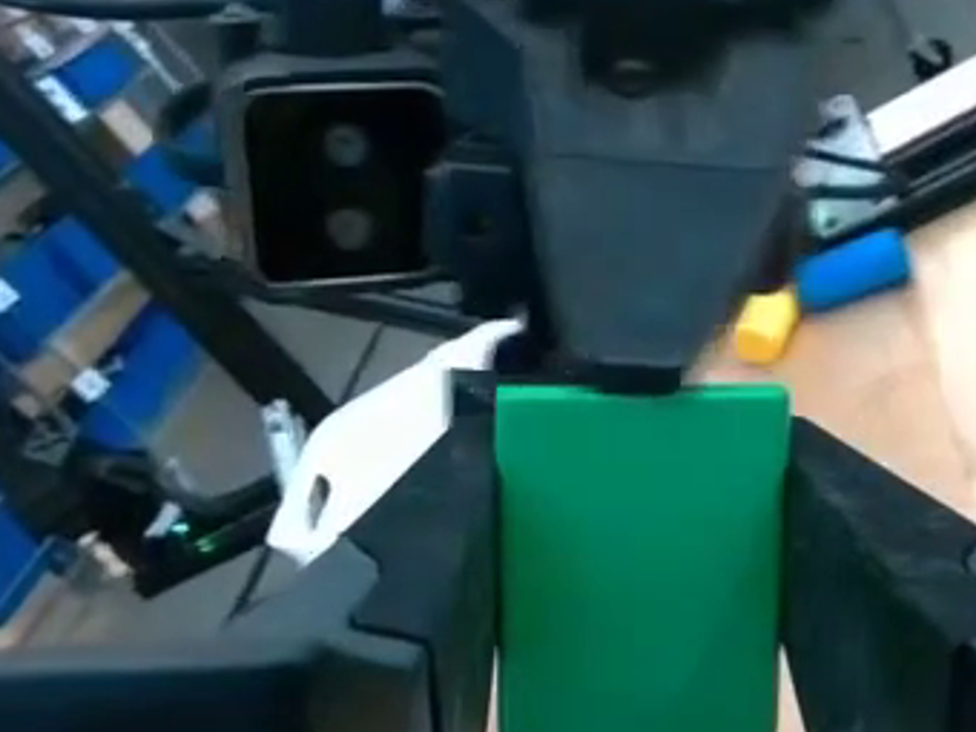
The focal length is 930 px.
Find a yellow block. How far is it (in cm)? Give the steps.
Location: (762, 348)
Opposite edges: (748, 360), (783, 290)
Size in the image = √((783 - 748)² + (360 - 290)²) = 78 px
True size ≈ 4.7 cm
Distance = focal length × true size / size in the image = 930 × 4.7 / 78 = 56.0 cm
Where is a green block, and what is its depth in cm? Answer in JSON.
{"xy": [641, 477], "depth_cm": 9.0}
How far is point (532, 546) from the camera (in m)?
0.09
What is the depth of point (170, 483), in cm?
85.0
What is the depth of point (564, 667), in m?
0.09
